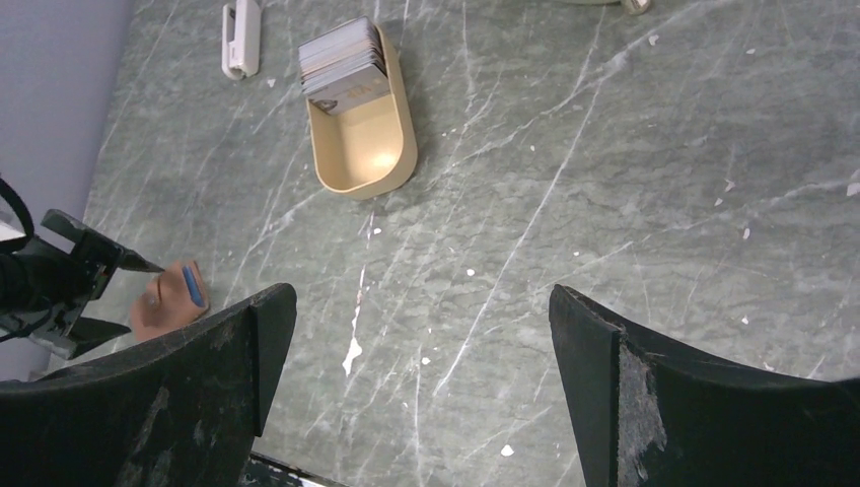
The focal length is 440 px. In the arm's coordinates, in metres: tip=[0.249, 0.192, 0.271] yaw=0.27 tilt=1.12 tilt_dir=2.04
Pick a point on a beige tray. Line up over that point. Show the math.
Beige tray: at (365, 149)
Spot straight below the gripper: (544, 319)
Gap right in the picture: about -0.183 m
Gap up in the picture: about 0.187 m
Picture right, in the arm's axes = (cos(yaw), sin(yaw)) = (cos(0.27), sin(0.27)) = (0.964, 0.267)
Picture up, in the arm's axes = (-sin(yaw), cos(yaw)) = (-0.267, 0.964)
Move = gap right * picture right + gap up * picture up = -0.183 * (0.964, 0.267) + 0.187 * (-0.267, 0.964) = (-0.226, 0.131) m
New position = tip + move = (0.249, 0.192) + (-0.226, 0.131) = (0.023, 0.323) m
Distance to move = sqrt((-0.226)^2 + 0.131^2) = 0.261 m
Already lined up (within 0.02 m)? 0.261 >= 0.02, so no
